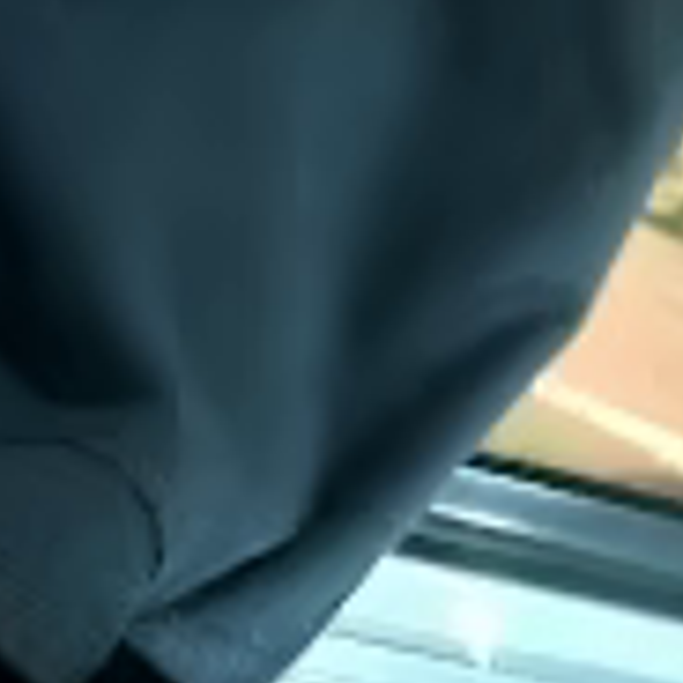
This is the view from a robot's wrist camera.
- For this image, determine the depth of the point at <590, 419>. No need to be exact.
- 37 centimetres
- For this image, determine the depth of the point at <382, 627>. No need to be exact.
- 39 centimetres
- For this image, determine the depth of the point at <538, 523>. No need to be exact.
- 38 centimetres
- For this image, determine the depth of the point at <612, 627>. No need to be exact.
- 39 centimetres
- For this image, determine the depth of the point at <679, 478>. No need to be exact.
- 38 centimetres
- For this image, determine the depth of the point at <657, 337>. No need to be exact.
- 36 centimetres
